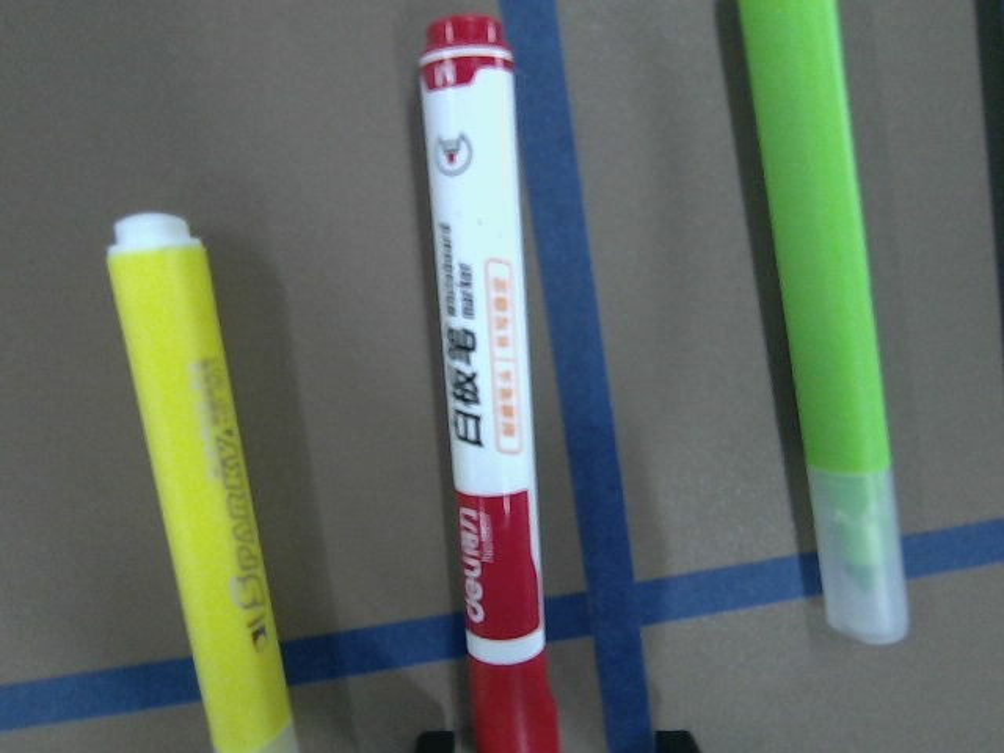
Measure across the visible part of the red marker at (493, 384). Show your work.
Physical size: about 1.5 cm
Edges: (446, 388), (529, 382)
Apparent size = sqrt((529 - 446)^2 + (388 - 382)^2) = 83 px
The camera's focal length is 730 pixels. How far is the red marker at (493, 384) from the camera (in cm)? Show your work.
Distance = focal length * physical size / apparent size = 730 * 1.5 / 83 = 13.2 cm
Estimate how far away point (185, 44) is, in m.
0.128
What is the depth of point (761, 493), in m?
0.151
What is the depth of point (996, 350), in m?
0.149
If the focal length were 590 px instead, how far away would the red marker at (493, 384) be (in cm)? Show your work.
Distance = focal length * physical size / apparent size = 590 * 1.5 / 83 = 10.7 cm
